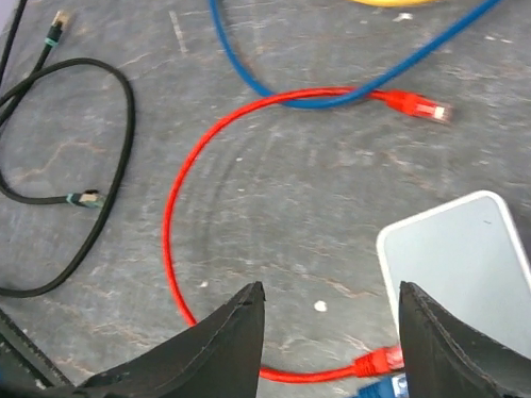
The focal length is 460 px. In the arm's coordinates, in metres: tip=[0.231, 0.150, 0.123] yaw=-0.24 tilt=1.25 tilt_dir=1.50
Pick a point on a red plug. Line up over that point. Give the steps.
Red plug: pixel (404, 101)
Where the gripper would land: (432, 332)
Offset right in the picture ≈ -0.003 m
Offset up in the picture ≈ 0.138 m
Picture right, in the arm's axes = (cos(yaw), sin(yaw)) = (cos(-0.24), sin(-0.24)) = (0.971, -0.238)
Picture up, in the arm's axes = (-sin(yaw), cos(yaw)) = (0.238, 0.971)
Move = offset right * picture right + offset up * picture up = -0.003 * (0.971, -0.238) + 0.138 * (0.238, 0.971) = (0.030, 0.135) m
Target = tip + move = (0.231, 0.150) + (0.030, 0.135) = (0.261, 0.285) m
Distance to move = sqrt(0.030^2 + 0.135^2) = 0.138 m
Lined up already (within 0.02 m)? 0.138 >= 0.02, so no
